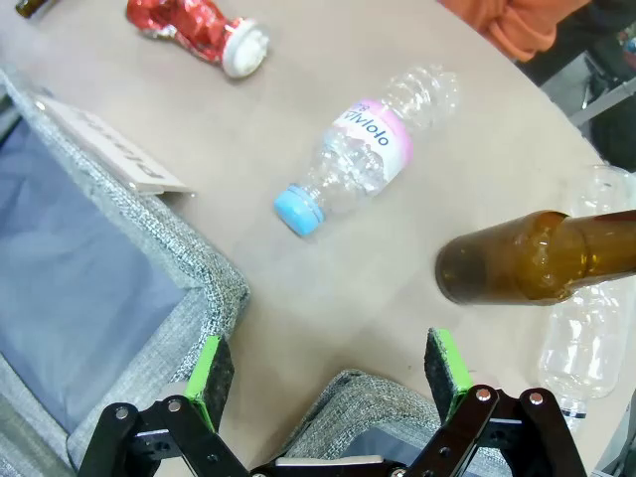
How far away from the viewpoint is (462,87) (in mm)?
293

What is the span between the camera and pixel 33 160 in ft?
0.740

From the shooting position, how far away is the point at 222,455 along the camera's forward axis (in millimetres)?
72

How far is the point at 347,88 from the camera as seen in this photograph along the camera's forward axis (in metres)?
0.276

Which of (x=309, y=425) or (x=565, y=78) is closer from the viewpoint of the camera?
(x=309, y=425)

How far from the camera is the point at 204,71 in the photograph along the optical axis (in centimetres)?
26.2

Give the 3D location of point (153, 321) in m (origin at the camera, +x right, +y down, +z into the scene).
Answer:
(-0.111, 0.051, 0.221)

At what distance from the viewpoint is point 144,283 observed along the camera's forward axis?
0.224m

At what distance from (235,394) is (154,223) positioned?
0.141 meters

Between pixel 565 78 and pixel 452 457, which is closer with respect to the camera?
pixel 452 457

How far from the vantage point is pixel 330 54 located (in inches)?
10.97

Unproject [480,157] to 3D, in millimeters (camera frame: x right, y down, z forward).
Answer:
(140, -76, 285)

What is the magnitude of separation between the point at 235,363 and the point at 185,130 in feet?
0.577

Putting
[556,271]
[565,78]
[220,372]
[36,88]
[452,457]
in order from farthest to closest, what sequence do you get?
[565,78], [36,88], [556,271], [220,372], [452,457]

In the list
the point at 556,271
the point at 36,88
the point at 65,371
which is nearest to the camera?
the point at 556,271

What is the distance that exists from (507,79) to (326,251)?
25.9 centimetres

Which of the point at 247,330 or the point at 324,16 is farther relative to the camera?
the point at 324,16

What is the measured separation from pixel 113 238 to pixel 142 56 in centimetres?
16.2

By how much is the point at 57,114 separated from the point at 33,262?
0.120 metres

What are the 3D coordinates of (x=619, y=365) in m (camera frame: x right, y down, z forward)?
(0.336, 0.134, 0.284)

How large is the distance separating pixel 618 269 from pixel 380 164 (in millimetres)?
153

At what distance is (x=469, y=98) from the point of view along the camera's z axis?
0.292 meters

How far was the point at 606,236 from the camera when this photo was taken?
0.136 meters
